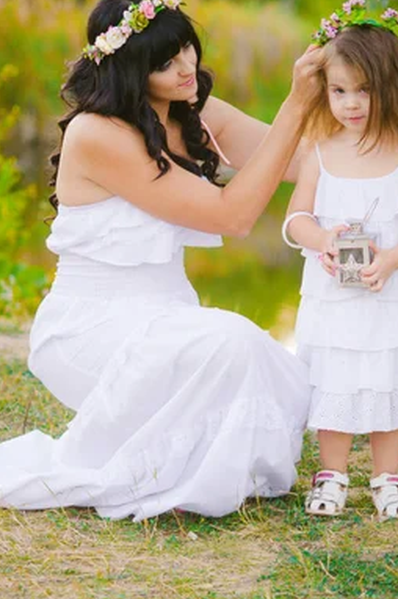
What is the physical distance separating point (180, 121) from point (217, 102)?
252 mm

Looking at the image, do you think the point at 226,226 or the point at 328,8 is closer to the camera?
the point at 226,226

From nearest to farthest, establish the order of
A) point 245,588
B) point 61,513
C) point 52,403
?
point 245,588, point 61,513, point 52,403

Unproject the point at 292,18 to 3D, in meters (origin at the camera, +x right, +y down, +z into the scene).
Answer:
(1.15, -3.45, 14.80)

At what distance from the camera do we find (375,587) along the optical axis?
100 inches

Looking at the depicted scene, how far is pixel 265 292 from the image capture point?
7.35 m

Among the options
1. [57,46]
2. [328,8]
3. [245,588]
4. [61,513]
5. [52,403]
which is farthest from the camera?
[328,8]

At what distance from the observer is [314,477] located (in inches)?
121

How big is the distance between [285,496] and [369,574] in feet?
1.98

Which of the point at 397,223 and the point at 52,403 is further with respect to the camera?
the point at 52,403

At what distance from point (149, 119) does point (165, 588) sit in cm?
124

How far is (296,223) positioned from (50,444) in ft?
3.11

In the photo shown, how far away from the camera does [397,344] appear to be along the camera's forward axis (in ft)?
9.48

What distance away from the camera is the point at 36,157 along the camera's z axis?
37.4 ft

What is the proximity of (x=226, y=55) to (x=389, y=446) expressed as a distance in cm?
1001

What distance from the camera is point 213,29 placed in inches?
500

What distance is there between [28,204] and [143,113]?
6.88 m

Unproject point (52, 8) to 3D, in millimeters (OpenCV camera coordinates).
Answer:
(-1559, -3089, 12798)

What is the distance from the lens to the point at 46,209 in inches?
345

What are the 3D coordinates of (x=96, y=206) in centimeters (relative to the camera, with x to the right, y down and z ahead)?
(-28, -25, 323)

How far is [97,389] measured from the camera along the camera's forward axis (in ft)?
10.0

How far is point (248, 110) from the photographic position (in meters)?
12.3

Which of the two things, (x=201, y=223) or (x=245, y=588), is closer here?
(x=245, y=588)
